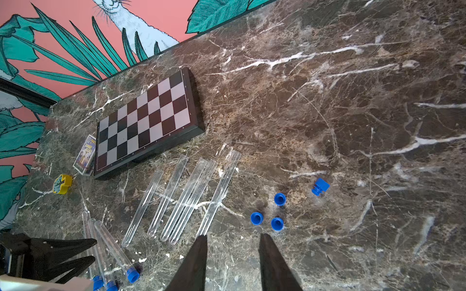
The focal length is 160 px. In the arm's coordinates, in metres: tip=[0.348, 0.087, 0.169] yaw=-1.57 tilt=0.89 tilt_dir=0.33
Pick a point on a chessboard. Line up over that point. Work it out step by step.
Chessboard: pixel (159, 120)
Going straight down, the gripper lands at: (271, 228)
Offset right in the image: about -0.208 m
Offset up in the image: about 0.183 m
Image right, in the arm's axes = (cos(yaw), sin(yaw)) = (cos(-1.57), sin(-1.57)) = (0.001, -1.000)
Image up, in the arm's axes = (-sin(yaw), cos(yaw)) = (1.000, 0.001)
Move = offset right * image right + offset up * image up = -0.208 * (0.001, -1.000) + 0.183 * (1.000, 0.001) = (0.183, 0.208) m
Target = tip + move = (0.348, 0.087) + (0.183, 0.208) = (0.531, 0.295) m
Length of the move = sqrt(0.183^2 + 0.208^2) = 0.277 m
Already lined up (within 0.02 m)? 0.277 >= 0.02, so no
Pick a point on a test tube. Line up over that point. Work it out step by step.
Test tube: pixel (149, 192)
Going straight down, the gripper lands at: (271, 228)
Offset right in the image: about -0.241 m
Offset up in the image: about 0.054 m
Image right, in the arm's axes = (cos(yaw), sin(yaw)) = (cos(-1.57), sin(-1.57)) = (0.001, -1.000)
Image up, in the arm's axes = (-sin(yaw), cos(yaw)) = (1.000, 0.001)
Move = offset right * image right + offset up * image up = -0.241 * (0.001, -1.000) + 0.054 * (1.000, 0.001) = (0.054, 0.241) m
Target = tip + move = (0.348, 0.087) + (0.054, 0.241) = (0.402, 0.328) m
Length of the move = sqrt(0.054^2 + 0.241^2) = 0.247 m
Already lined up (within 0.02 m)? 0.247 >= 0.02, so no
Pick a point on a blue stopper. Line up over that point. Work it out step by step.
Blue stopper: pixel (256, 216)
Going straight down, the gripper lands at: (271, 228)
Offset right in the image: about -0.020 m
Offset up in the image: about 0.013 m
Image right, in the arm's axes = (cos(yaw), sin(yaw)) = (cos(-1.57), sin(-1.57)) = (0.001, -1.000)
Image up, in the arm's axes = (-sin(yaw), cos(yaw)) = (1.000, 0.001)
Move = offset right * image right + offset up * image up = -0.020 * (0.001, -1.000) + 0.013 * (1.000, 0.001) = (0.013, 0.020) m
Target = tip + move = (0.348, 0.087) + (0.013, 0.020) = (0.361, 0.107) m
Length of the move = sqrt(0.013^2 + 0.020^2) = 0.024 m
Already lined up (within 0.02 m)? 0.024 >= 0.02, so no
